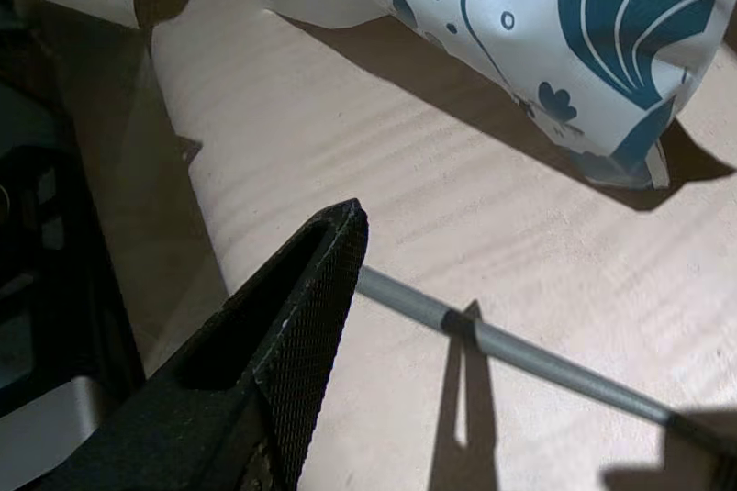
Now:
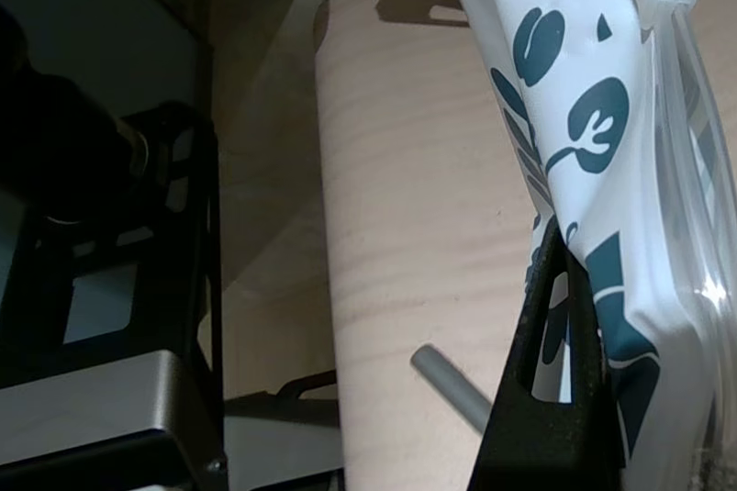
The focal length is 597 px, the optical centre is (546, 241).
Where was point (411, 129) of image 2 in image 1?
[247, 70]
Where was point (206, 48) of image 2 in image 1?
[62, 115]
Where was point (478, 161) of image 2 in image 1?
[314, 79]
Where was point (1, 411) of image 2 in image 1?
out of view
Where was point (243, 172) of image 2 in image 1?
[138, 230]
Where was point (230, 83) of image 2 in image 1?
[100, 145]
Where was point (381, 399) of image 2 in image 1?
hidden
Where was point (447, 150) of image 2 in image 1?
[284, 78]
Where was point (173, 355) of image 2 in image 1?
[90, 382]
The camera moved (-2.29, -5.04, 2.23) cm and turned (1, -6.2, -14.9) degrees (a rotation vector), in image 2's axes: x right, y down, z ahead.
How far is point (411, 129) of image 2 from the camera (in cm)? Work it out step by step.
Match in image 1: (247, 70)
Lens distortion: small
Without the rotation = (247, 70) rotated by (-1, 6.2, 14.9) degrees = (374, 28)
Shift in y = 28 - 129 = -101 px
Pixels from centre = 28 - 241 = -213 px
Depth = (focal length * move down - pixels from centre * move ahead) / shift = (597 * (-5.04) - (-213) * 2.23) / (-101) = (-3008.88 - (-474.99)) / (-101) = -2533.89 / (-101) = 25.1 cm
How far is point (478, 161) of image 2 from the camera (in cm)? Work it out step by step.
Match in image 1: (314, 79)
Lens distortion: small
Without the rotation = (314, 79) rotated by (-1, 6.2, 14.9) degrees = (432, 51)
Shift in y = 51 - 161 = -110 px
Pixels from centre = 51 - 241 = -190 px
Depth = (focal length * move down - pixels from centre * move ahead) / shift = (597 * (-5.04) - (-190) * 2.23) / (-110) = (-3008.88 - (-423.7)) / (-110) = -2585.18 / (-110) = 23.5 cm
